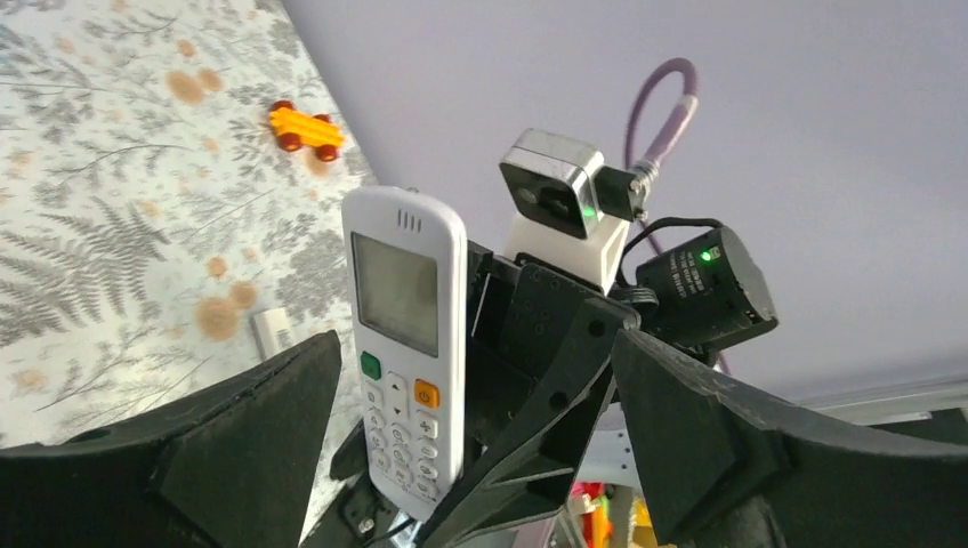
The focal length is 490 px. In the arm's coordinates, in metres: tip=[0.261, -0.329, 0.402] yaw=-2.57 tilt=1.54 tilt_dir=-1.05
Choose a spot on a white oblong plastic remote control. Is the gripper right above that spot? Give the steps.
White oblong plastic remote control: pixel (404, 231)
Where the gripper would land: left of the image
Error right in the image: about -0.031 m (as if seen from straight overhead; perspective puts the point's pixel right of the landing spot)
Error up in the image: about 0.024 m
Image right, in the arm's axes = (cos(yaw), sin(yaw)) = (cos(-2.57), sin(-2.57)) = (-0.841, -0.541)
Image up, in the arm's axes = (-sin(yaw), cos(yaw)) = (0.541, -0.841)
Move = error right * image right + error up * image up = -0.031 * (-0.841, -0.541) + 0.024 * (0.541, -0.841) = (0.039, -0.003) m
New position = tip + move = (0.261, -0.329) + (0.039, -0.003) = (0.300, -0.332) m
Distance to move = sqrt(0.039^2 + (-0.003)^2) = 0.039 m
Lined up (within 0.02 m)? 0.039 >= 0.02, so no
